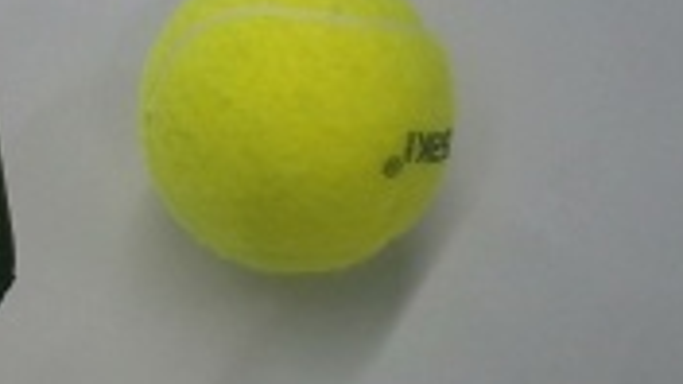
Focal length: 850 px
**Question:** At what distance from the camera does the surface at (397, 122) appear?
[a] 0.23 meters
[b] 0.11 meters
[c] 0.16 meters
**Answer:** c

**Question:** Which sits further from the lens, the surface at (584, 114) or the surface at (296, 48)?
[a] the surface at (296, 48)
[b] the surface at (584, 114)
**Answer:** b

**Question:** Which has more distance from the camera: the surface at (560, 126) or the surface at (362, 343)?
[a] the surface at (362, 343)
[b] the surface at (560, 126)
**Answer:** b

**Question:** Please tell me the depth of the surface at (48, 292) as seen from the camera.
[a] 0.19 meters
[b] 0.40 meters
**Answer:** a

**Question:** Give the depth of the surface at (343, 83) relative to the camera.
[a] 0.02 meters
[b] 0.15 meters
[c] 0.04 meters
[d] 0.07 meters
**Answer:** b

